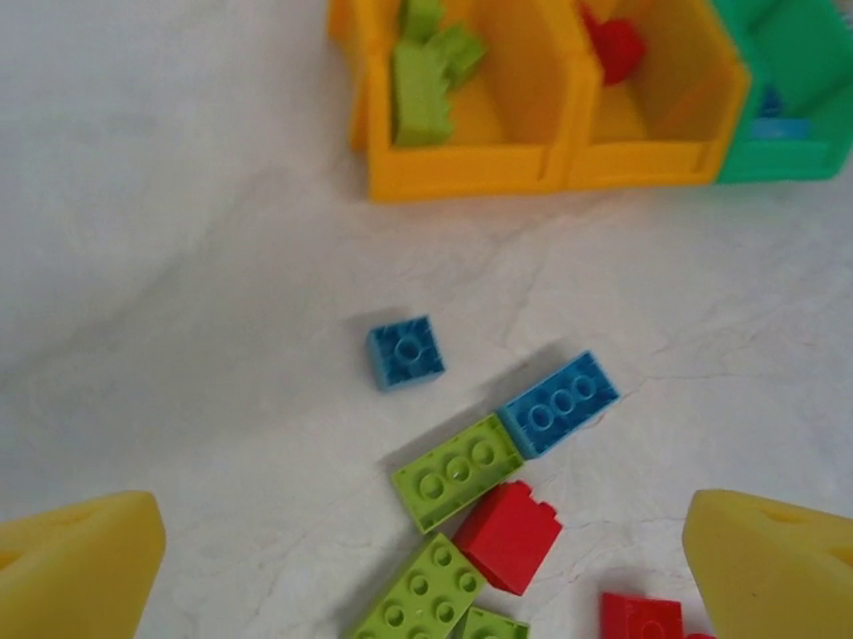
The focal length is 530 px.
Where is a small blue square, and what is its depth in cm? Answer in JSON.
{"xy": [405, 352], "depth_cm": 27.3}
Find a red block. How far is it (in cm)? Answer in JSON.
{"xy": [509, 535], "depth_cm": 23.7}
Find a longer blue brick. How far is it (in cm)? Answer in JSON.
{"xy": [560, 402], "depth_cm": 28.3}
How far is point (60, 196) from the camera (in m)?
0.271
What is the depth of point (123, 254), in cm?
26.9
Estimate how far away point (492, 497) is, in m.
0.256
